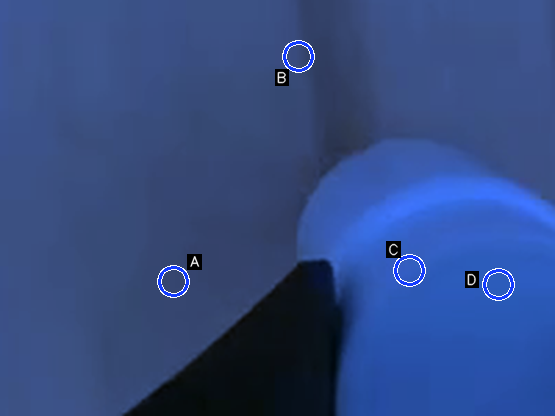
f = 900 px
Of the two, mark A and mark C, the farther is mark A.
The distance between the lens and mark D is 0.09 metres.
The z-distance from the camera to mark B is 0.16 metres.
